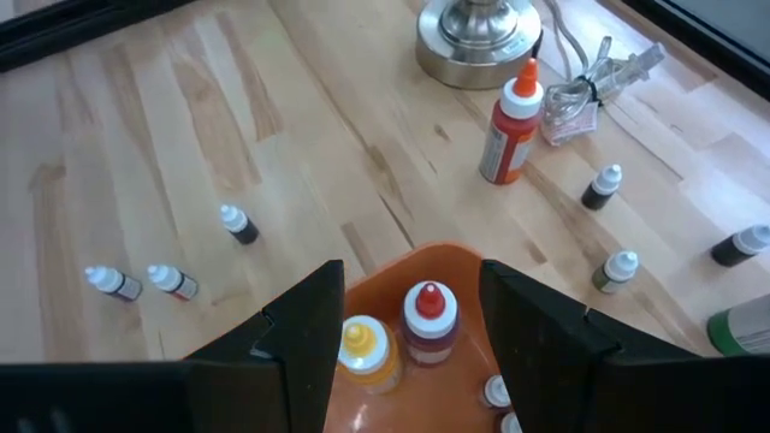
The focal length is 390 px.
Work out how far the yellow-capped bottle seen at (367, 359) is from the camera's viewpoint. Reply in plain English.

From where the picture was taken, the yellow-capped bottle seen at (367, 359) is about 19.1 cm away.

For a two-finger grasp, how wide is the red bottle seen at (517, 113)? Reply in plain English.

Width-wise, the red bottle seen at (517, 113) comes in at 3.3 cm.

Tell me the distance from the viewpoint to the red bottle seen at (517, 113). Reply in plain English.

From the viewpoint of this photo, the red bottle seen at (517, 113) is 27.1 cm away.

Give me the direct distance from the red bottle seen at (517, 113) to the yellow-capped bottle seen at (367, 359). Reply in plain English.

A string stretched from the red bottle seen at (517, 113) to the yellow-capped bottle seen at (367, 359) would measure 19.1 cm.

